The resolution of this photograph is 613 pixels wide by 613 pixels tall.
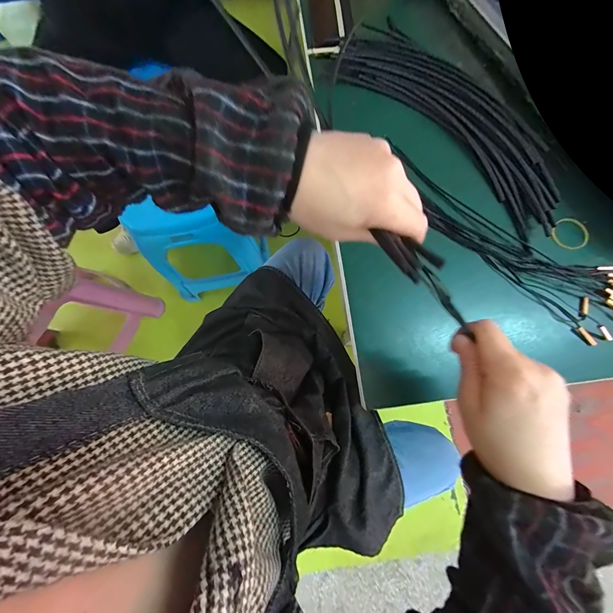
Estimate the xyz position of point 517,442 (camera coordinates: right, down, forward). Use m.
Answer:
(0.131, 0.085, 0.171)

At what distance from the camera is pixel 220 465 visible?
198mm

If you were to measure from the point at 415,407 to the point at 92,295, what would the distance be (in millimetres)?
975

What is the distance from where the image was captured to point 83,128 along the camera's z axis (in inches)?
6.51

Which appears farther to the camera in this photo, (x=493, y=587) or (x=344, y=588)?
(x=344, y=588)

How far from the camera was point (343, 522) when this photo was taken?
0.425 metres

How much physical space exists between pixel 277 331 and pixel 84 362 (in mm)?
363

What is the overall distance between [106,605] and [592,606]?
28.1 centimetres

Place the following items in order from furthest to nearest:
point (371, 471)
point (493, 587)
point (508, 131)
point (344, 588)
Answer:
point (344, 588) > point (371, 471) > point (508, 131) > point (493, 587)

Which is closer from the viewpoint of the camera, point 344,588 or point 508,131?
point 508,131

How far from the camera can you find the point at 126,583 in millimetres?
132

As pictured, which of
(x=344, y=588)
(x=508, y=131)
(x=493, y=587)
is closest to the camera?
(x=493, y=587)

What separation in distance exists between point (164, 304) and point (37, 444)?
1.058 meters

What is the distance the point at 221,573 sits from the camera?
13.5 centimetres

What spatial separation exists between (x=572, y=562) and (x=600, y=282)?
1.038 ft

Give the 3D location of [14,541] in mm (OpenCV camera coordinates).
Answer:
(-102, 82, 97)

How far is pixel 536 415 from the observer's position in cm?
17.5

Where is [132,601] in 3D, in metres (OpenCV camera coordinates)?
(-0.082, 0.139, 0.130)

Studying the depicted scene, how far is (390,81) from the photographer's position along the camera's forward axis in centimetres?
40.0

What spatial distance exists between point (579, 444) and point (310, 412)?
44.12 inches

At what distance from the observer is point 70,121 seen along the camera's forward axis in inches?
6.50

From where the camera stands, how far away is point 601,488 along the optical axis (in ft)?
3.074

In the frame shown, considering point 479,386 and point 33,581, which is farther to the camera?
point 479,386
